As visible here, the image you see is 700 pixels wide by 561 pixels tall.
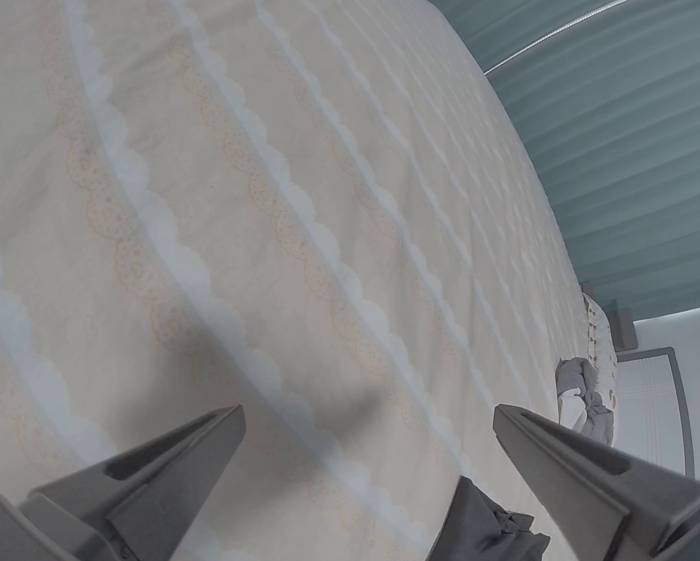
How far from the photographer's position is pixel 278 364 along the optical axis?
0.130 meters

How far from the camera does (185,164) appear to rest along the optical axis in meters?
0.120

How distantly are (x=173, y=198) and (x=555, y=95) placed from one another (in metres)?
1.596

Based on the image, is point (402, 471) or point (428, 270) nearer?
point (402, 471)

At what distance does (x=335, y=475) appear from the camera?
0.431 feet

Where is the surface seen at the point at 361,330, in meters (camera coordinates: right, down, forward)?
(0.007, 0.031, 0.168)

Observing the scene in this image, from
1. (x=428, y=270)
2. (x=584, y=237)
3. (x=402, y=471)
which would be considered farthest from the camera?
(x=584, y=237)

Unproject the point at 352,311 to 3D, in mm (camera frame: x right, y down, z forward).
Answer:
(1, 19, 167)

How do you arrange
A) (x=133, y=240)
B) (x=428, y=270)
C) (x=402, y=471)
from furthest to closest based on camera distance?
(x=428, y=270) > (x=402, y=471) > (x=133, y=240)

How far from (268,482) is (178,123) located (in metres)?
0.187

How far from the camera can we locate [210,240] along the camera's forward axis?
12.2 centimetres

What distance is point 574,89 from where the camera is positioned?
86.4cm

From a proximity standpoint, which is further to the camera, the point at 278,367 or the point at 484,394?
the point at 484,394

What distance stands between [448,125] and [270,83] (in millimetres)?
291

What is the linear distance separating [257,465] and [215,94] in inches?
8.08

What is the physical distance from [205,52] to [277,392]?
0.214 m

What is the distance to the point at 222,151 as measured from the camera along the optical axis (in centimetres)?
13.5

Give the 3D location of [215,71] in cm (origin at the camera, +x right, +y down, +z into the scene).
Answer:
(-8.9, -13.4, 13.9)

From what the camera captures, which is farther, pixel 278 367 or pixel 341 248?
pixel 341 248

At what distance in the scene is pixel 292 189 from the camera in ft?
0.521

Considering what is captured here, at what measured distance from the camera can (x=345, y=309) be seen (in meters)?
0.163

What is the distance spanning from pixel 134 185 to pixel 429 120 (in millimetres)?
334

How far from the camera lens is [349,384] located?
6.01 inches
